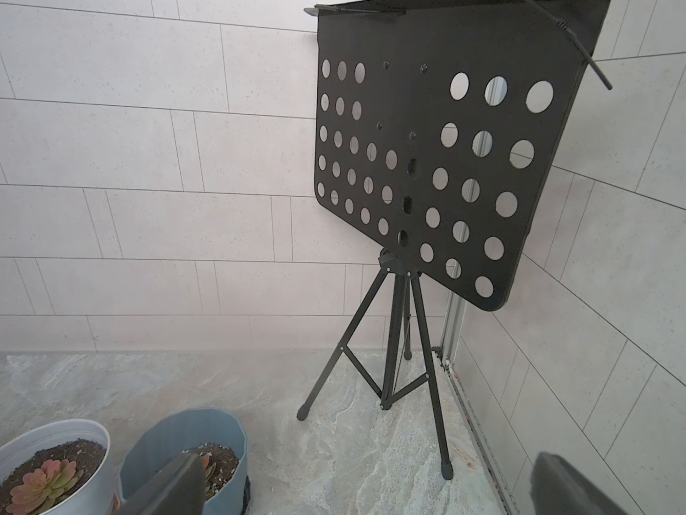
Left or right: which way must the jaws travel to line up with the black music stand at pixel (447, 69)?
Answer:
Right.
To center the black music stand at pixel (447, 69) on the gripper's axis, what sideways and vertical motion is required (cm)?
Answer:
Right 8.0 centimeters / up 10.4 centimeters.
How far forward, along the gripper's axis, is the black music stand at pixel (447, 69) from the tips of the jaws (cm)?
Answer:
Roughly 34.5 centimeters.
